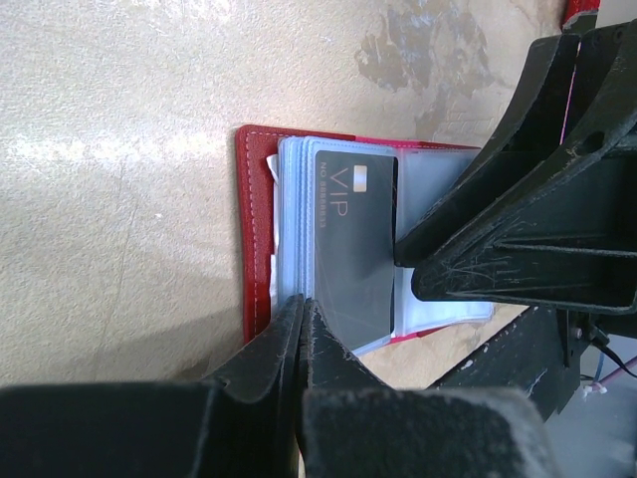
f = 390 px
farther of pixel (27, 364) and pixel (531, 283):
pixel (531, 283)
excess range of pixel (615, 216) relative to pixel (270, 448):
3.6 inches
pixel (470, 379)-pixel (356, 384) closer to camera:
pixel (356, 384)
